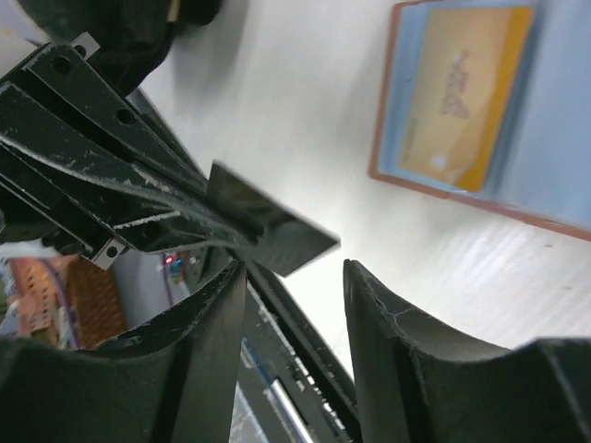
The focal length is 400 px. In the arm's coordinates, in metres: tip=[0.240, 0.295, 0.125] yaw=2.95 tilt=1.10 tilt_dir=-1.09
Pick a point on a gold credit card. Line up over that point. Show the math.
Gold credit card: at (474, 36)
Going straight down, the gripper lands at: (457, 237)
Error right in the picture ≈ 0.012 m
Error up in the picture ≈ 0.101 m
Picture right, in the arm's axes = (cos(yaw), sin(yaw)) = (cos(2.95), sin(2.95)) = (-0.982, 0.190)
Picture up, in the arm's axes = (-sin(yaw), cos(yaw)) = (-0.190, -0.982)
Move = error right · picture right + error up · picture up = 0.012 · (-0.982, 0.190) + 0.101 · (-0.190, -0.982) = (-0.031, -0.097) m
Goal = tip + move = (0.240, 0.295) + (-0.031, -0.097) = (0.209, 0.198) m
Distance to move = √((-0.031)² + (-0.097)²) = 0.102 m
Lined up before moving (within 0.02 m)? 0.102 ≥ 0.02, so no
